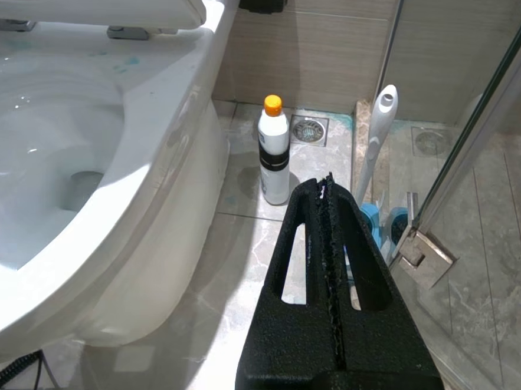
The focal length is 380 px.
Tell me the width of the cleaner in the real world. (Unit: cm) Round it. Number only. 6
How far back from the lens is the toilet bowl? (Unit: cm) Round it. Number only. 46
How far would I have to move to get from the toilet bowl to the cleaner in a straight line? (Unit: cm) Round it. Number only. 32
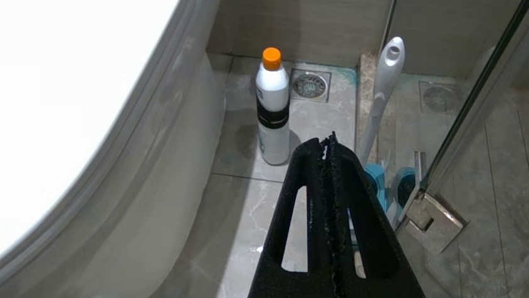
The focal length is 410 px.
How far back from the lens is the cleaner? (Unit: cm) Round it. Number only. 75
